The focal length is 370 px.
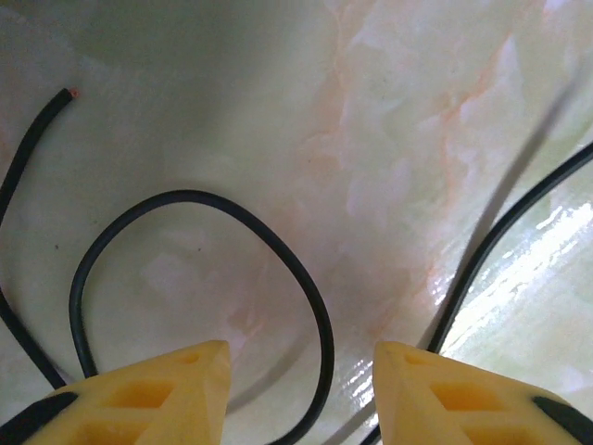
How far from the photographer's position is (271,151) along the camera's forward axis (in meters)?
0.097

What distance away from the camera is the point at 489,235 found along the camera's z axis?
0.309ft

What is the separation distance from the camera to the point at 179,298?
0.107 m

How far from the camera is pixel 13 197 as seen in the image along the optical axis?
0.107 m

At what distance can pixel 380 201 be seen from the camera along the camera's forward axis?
9.6 cm

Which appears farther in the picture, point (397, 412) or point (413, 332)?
point (413, 332)

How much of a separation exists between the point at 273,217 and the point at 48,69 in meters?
0.074

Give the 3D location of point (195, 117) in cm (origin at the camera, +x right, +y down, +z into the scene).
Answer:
(-2.7, -2.8, 9.8)

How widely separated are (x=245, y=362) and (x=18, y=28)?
0.370 feet

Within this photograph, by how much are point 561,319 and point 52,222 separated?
147 mm

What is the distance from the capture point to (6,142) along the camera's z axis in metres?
0.105

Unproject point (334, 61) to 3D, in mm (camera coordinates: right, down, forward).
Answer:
(9, -41, 92)

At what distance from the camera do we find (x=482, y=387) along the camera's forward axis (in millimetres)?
69

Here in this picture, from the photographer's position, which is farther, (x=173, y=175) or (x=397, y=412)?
(x=173, y=175)

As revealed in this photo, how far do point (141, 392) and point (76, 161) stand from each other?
68mm

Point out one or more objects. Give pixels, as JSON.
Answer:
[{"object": "black cable", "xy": [320, 320]}]

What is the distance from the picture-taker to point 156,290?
10.8 cm
